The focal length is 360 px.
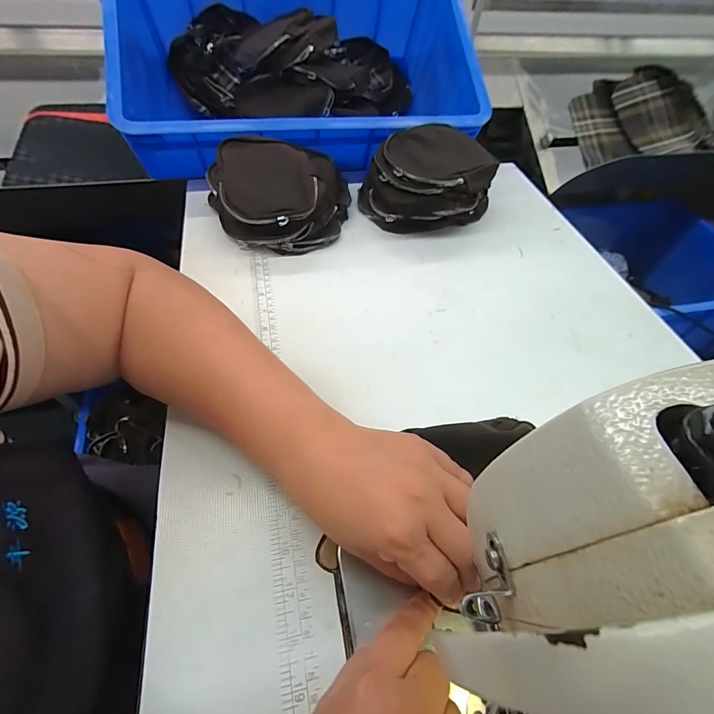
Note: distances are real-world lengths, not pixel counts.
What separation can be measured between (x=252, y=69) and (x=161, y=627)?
69.9 cm

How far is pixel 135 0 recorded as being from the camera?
22.32 inches

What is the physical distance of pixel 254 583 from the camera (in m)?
0.242

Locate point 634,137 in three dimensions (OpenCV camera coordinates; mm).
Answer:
(618, -490, 797)

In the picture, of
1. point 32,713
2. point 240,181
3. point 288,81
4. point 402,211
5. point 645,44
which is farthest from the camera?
point 645,44

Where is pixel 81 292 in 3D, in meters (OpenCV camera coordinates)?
(-0.189, -0.045, 0.251)

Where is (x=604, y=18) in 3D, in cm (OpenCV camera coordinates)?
(60.3, -82.6, 87.3)

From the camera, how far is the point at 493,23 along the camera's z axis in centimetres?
80.7

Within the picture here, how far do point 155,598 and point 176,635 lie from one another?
0.027m

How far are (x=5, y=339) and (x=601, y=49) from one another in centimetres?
133.7

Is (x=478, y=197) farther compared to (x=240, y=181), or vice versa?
(x=478, y=197)

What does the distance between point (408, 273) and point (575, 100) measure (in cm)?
75.3

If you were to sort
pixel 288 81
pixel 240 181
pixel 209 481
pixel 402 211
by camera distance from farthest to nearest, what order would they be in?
pixel 288 81 → pixel 402 211 → pixel 240 181 → pixel 209 481

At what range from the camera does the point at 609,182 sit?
0.713 m

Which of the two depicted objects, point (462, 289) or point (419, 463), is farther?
point (462, 289)

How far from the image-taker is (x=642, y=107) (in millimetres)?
796

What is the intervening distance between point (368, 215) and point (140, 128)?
0.302 m

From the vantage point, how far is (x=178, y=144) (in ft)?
1.573

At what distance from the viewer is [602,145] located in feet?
2.603

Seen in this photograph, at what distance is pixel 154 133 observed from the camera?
0.460 m

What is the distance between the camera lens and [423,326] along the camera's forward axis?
383 millimetres

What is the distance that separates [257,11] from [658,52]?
1032mm

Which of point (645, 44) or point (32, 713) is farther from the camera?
point (645, 44)
